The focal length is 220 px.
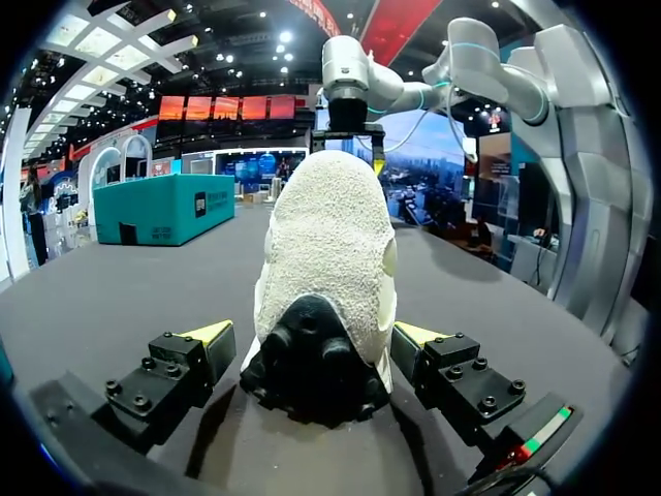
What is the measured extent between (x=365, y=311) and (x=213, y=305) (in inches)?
6.95

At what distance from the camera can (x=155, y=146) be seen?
4.244 meters

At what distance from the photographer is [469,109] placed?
11.662ft

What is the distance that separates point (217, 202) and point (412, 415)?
0.611m

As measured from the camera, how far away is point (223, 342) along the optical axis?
0.274 ft

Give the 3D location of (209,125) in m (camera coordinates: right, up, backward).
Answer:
(-3.028, 3.229, -4.570)

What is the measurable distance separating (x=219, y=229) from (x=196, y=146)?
5823 millimetres

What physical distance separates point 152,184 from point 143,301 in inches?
10.54

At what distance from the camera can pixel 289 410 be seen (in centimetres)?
9.5

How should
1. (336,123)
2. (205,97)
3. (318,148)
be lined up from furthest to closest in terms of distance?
(205,97) → (318,148) → (336,123)

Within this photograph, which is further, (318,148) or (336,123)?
(318,148)

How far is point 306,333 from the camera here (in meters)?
0.068

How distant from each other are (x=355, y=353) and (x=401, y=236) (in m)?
0.498

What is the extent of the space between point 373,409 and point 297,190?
0.113m

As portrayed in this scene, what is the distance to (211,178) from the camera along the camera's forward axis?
19.00 inches

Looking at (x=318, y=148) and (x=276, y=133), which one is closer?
(x=318, y=148)

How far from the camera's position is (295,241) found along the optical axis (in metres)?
0.075

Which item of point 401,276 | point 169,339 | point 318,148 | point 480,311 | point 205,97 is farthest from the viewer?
point 205,97

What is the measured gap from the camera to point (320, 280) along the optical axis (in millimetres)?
70

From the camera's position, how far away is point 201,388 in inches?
2.37

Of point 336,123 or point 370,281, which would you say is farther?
point 336,123

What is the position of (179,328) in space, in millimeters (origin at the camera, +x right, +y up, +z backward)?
(-124, -69, -149)

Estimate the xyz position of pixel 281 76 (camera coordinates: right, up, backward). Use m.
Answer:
(-1.107, 4.496, -4.411)
